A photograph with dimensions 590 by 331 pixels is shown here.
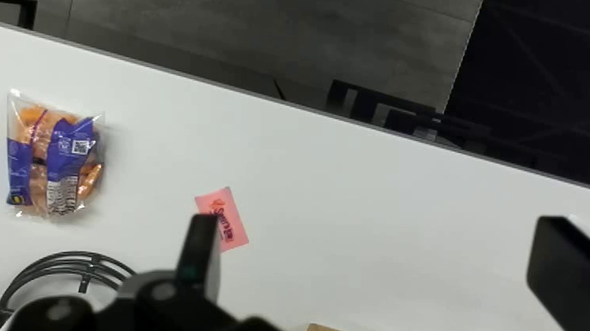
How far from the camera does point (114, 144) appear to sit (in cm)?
55.3

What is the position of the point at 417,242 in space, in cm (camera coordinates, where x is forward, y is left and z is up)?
(58.9, -12.3, -7.8)

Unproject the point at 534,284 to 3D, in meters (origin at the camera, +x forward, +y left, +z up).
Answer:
(0.162, -0.066, -0.033)

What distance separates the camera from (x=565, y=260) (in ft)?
0.481

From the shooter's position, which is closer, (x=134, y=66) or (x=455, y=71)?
(x=134, y=66)

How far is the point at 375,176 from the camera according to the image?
22.61 inches

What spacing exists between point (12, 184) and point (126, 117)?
0.405 feet

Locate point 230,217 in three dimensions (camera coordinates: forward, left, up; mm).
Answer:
(573, 64, -52)

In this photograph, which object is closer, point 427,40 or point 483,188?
point 483,188

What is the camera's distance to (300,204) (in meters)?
0.575

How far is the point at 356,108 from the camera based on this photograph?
0.878 m

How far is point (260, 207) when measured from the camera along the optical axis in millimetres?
573

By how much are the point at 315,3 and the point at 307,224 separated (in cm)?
87.7

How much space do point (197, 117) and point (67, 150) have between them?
124 mm

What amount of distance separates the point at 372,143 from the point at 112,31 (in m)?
0.985

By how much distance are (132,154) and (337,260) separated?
0.755ft

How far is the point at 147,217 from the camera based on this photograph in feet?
1.864

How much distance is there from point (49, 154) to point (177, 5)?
2.977 feet

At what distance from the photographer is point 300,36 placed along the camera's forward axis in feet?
4.450

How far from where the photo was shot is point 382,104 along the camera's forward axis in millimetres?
851

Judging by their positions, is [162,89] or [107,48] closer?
[162,89]

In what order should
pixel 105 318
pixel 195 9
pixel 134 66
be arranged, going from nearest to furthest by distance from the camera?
pixel 105 318 → pixel 134 66 → pixel 195 9

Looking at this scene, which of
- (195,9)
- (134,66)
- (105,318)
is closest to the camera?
(105,318)
